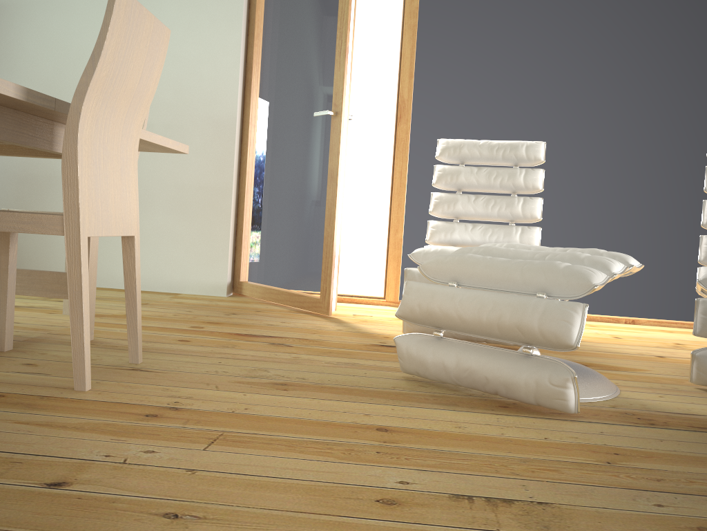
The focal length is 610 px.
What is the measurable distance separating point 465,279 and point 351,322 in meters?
1.17

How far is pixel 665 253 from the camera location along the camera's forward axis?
3.55 m

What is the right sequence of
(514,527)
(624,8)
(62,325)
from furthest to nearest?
1. (624,8)
2. (62,325)
3. (514,527)

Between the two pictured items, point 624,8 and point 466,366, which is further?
point 624,8

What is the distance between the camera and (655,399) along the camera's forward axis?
183 centimetres

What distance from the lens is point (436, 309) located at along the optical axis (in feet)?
5.82

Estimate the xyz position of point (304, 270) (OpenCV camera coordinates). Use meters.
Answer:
(-0.25, 0.12, 3.19)

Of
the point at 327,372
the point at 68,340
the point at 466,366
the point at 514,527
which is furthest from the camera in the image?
the point at 68,340

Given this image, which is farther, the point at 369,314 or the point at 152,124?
the point at 152,124

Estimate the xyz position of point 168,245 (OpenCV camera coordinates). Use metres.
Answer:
(-1.10, -0.01, 3.62)

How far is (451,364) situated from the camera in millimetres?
1743

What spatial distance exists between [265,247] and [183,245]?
52 cm

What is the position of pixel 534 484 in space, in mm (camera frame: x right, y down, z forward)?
(338, 442, 1143)

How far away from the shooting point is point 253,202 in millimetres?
3591

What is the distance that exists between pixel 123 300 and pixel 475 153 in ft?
6.54

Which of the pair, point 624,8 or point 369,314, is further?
point 624,8

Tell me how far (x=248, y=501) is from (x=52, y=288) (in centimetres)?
147

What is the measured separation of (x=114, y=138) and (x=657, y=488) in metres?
1.56

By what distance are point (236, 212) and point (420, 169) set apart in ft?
3.73

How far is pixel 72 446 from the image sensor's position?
3.86ft

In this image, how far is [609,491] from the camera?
1133 millimetres

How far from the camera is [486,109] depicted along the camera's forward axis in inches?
142

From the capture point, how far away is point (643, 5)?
11.6ft
